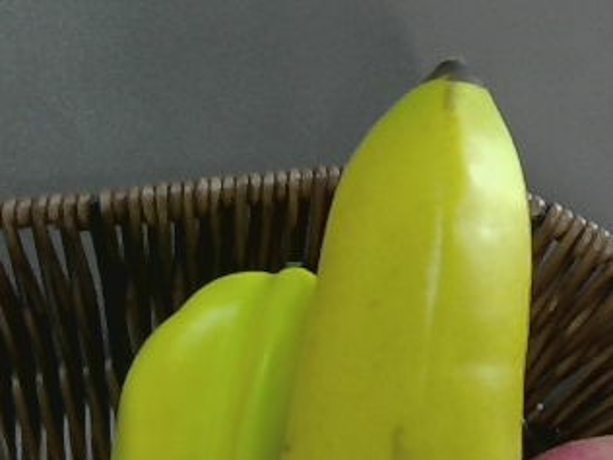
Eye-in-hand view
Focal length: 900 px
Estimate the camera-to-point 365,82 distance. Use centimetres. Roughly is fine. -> I'd say 27 centimeters.
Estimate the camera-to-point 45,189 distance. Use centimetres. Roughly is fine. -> I'd say 25 centimeters.
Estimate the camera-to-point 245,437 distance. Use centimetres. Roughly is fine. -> I'd say 17 centimeters.
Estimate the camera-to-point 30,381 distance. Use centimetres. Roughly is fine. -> I'd say 23 centimeters.
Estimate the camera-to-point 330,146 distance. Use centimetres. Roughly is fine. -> I'd say 26 centimeters.
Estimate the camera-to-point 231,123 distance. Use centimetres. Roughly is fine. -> I'd say 26 centimeters.
